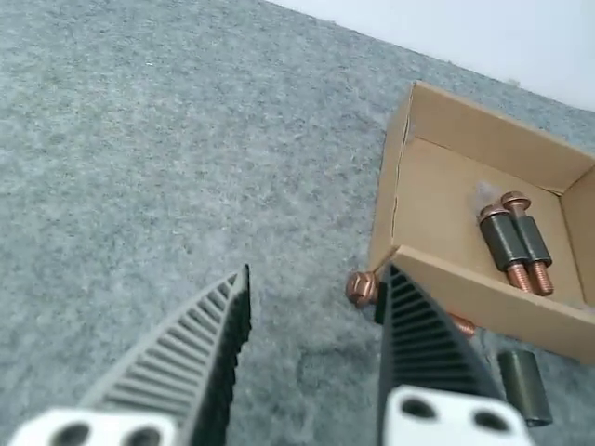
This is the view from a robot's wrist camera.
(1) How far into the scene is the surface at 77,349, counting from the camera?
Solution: 174 millimeters
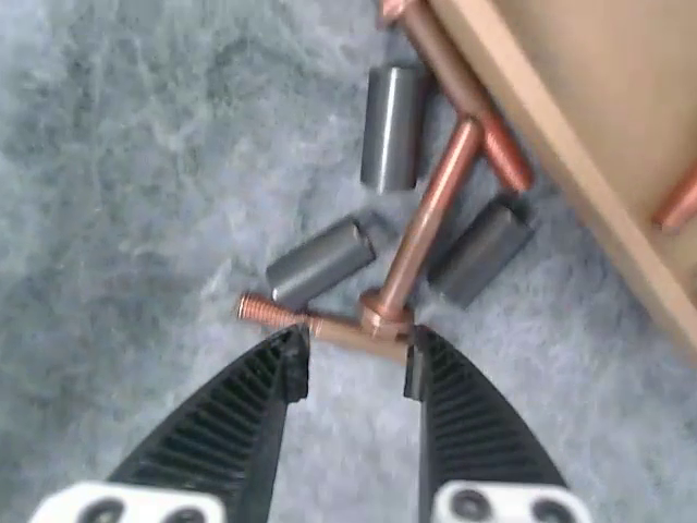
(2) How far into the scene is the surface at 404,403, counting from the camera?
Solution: 190 millimeters
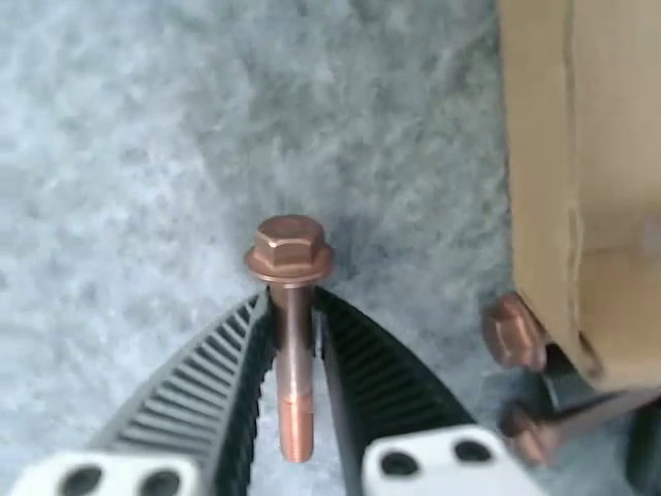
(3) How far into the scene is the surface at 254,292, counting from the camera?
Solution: 138 millimeters
